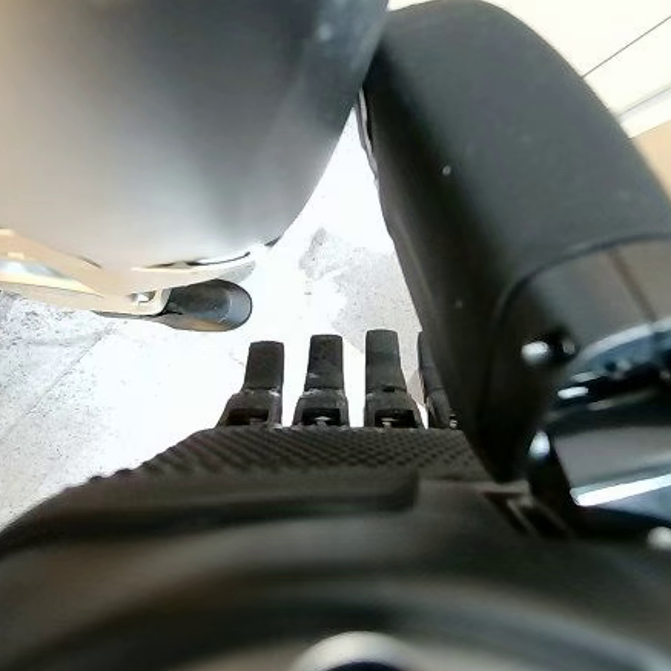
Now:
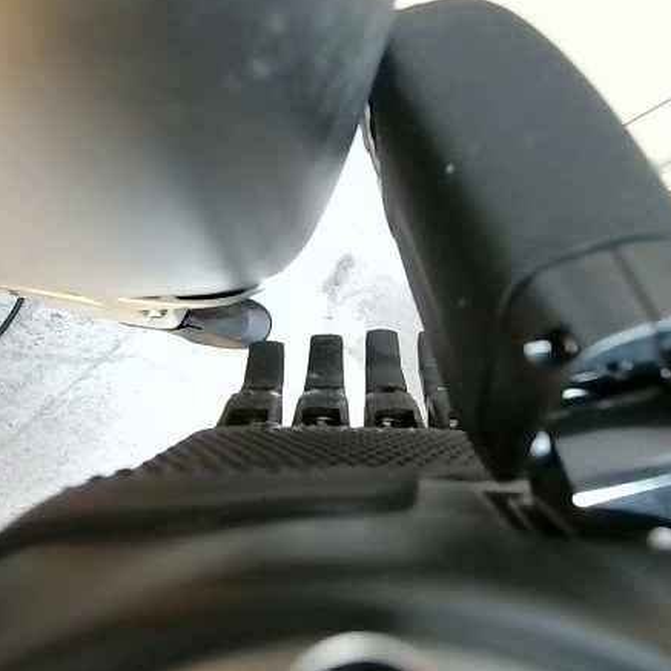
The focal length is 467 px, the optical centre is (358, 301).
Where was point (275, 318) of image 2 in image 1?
[254, 299]
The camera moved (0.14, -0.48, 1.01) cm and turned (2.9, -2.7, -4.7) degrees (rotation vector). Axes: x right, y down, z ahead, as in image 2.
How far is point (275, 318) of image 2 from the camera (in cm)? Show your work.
Match in image 1: (254, 299)
Lens distortion: small
Corrected for the turn = (254, 299) rotated by (-2.9, 2.7, 4.7) degrees = (276, 315)
Parallax in y = 315 − 318 = -3 px, too small to triangulate
Depth by eye ≈ 54.0 cm
